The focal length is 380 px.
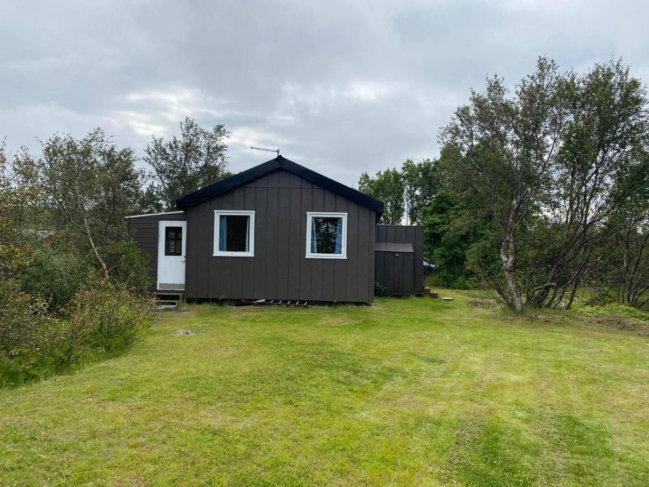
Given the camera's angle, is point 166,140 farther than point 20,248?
Yes

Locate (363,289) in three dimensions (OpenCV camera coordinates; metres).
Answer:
(0.95, 1.11, 9.15)

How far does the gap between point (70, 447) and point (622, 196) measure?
982cm

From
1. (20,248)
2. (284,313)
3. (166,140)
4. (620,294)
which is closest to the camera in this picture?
(20,248)

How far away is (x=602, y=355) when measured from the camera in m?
5.33

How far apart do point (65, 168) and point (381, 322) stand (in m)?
8.13

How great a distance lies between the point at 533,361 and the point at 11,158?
23.7 ft

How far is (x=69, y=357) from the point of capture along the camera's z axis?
427 centimetres

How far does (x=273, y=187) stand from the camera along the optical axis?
932cm

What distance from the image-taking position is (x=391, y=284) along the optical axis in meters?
12.3

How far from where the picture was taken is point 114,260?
8.53 metres

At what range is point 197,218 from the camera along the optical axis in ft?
30.7

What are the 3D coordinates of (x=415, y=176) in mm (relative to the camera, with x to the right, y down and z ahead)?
(6938, -5157, 28922)

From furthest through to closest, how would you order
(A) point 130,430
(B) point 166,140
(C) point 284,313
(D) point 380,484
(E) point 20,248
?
(B) point 166,140, (C) point 284,313, (E) point 20,248, (A) point 130,430, (D) point 380,484

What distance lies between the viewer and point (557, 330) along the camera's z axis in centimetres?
726

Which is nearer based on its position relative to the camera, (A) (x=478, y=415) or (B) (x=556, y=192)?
(A) (x=478, y=415)

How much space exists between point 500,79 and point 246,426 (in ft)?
28.5

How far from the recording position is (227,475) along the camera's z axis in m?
2.22

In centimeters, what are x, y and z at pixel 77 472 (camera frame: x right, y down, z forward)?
(-143, 133, 219)

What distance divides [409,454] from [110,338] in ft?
13.9

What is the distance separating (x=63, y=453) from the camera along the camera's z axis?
7.79 ft

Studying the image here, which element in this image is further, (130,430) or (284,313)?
(284,313)

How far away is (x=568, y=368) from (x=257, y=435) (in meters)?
3.96
